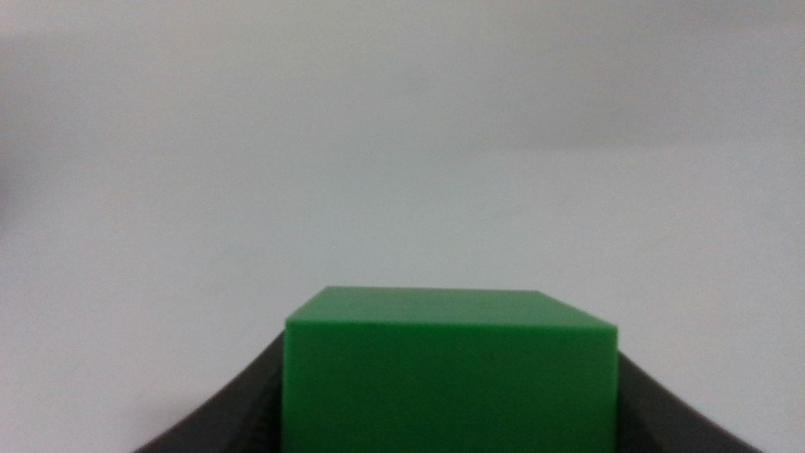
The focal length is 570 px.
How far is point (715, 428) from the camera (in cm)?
8.1
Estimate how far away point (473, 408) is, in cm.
9.2
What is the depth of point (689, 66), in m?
0.24
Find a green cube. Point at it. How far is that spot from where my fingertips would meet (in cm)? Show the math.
Where the fingertips would meet: pixel (434, 376), depth ≈ 11.9 cm
Green cube: pixel (432, 370), depth ≈ 9.2 cm
Ahead = object depth - fingertip depth = 9.2 - 11.9 = -2.7 cm
Right of the fingertips ≈ -0.2 cm
Down from the fingertips ≈ -0.8 cm
Total distance = sqrt(ahead^2 + right^2 + down^2) = sqrt((-2.7)^2 + (-0.2)^2 + (-0.8)^2) = 2.8 cm
